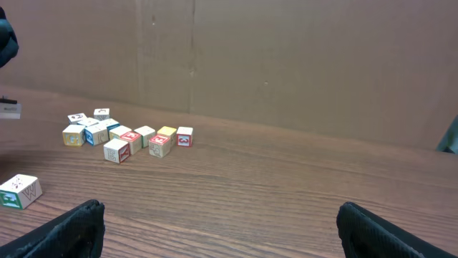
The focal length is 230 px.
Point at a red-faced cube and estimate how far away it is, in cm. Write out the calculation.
Position in the image: (184, 131)
Edge pixels: (184, 127), (184, 146)
Apparent size = 146 − 127 = 19 px
Actual size ≈ 4.0 cm
Distance from the camera = focal length × actual size / apparent size = 230 × 4.0 / 19 = 48.4 cm
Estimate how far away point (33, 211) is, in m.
0.30
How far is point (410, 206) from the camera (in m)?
0.39
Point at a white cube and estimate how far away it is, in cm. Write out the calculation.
Position in the image: (21, 189)
Edge pixels: (21, 174), (21, 208)
Apparent size = 208 − 174 = 34 px
Actual size ≈ 4.6 cm
Distance from the camera = focal length × actual size / apparent size = 230 × 4.6 / 34 = 31.1 cm
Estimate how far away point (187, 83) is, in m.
0.61
